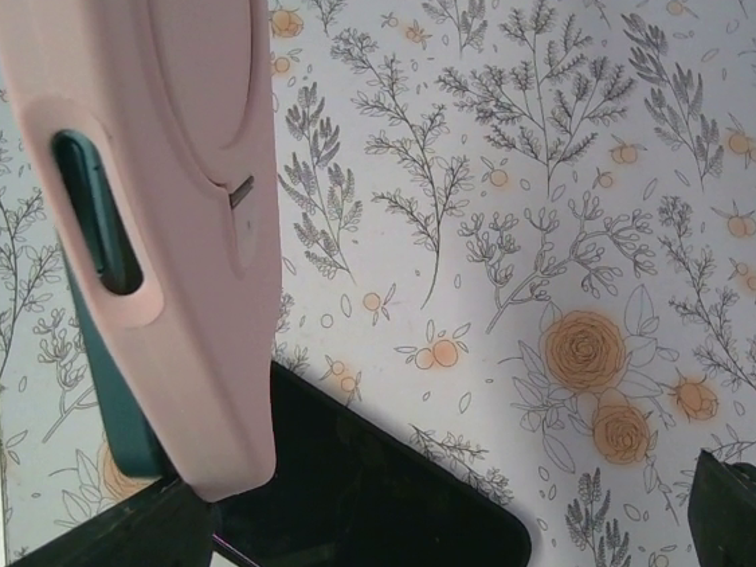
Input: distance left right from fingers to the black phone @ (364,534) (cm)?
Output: 4.1 cm to the left
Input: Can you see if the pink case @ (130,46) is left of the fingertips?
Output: yes
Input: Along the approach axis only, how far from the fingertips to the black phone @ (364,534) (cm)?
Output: 10.1 cm
